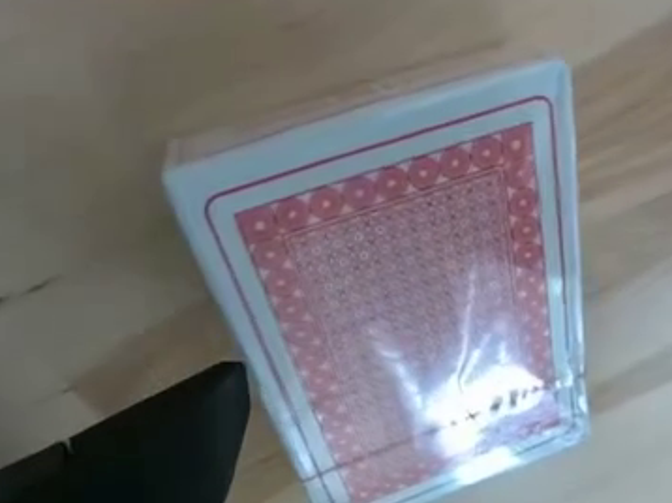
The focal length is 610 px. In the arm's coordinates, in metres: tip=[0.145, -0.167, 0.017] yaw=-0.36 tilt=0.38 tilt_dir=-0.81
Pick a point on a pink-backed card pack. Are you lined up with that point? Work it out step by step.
Pink-backed card pack: at (380, 224)
Where the gripper would land: (427, 322)
Offset right in the picture ≈ -0.010 m
Offset up in the picture ≈ 0.024 m
Picture right, in the arm's axes = (cos(yaw), sin(yaw)) = (cos(-0.36), sin(-0.36)) = (0.936, -0.352)
Picture up, in the arm's axes = (-sin(yaw), cos(yaw)) = (0.352, 0.936)
Move = offset right * picture right + offset up * picture up = -0.010 * (0.936, -0.352) + 0.024 * (0.352, 0.936) = (-0.001, 0.026) m
Goal = tip + move = (0.145, -0.167) + (-0.001, 0.026) = (0.144, -0.141) m
Length of the move = sqrt((-0.001)^2 + 0.026^2) = 0.026 m
Lined up (within 0.02 m)? 0.026 >= 0.02, so no
